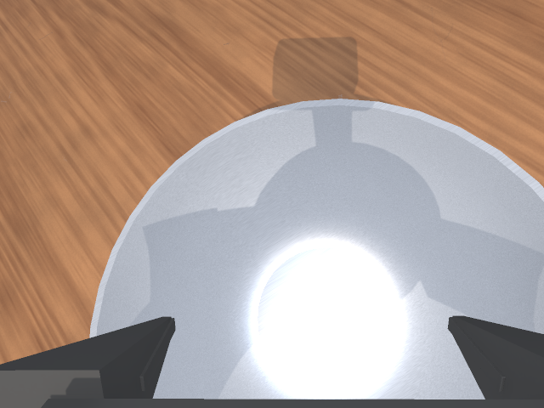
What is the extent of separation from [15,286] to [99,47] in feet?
0.621

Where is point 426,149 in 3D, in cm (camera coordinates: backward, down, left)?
(-13.0, -2.2, -6.2)

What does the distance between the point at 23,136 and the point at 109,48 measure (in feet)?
0.314

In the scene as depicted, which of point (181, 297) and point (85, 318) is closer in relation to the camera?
point (181, 297)

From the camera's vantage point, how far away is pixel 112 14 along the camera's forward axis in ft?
0.881

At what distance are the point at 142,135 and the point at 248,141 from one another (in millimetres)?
114

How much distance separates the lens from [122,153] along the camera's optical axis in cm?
22.4

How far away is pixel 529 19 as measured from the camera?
0.612ft

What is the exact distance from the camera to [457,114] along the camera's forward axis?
0.180 metres

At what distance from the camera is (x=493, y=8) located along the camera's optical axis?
0.193m

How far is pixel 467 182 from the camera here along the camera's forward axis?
0.126 metres

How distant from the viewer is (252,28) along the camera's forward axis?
0.231 metres

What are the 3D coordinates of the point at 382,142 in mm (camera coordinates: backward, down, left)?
(-139, -26, -47)

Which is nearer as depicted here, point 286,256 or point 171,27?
point 286,256

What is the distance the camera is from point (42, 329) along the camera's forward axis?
0.199 metres

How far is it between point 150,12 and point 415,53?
0.670ft

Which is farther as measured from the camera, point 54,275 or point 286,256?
point 54,275
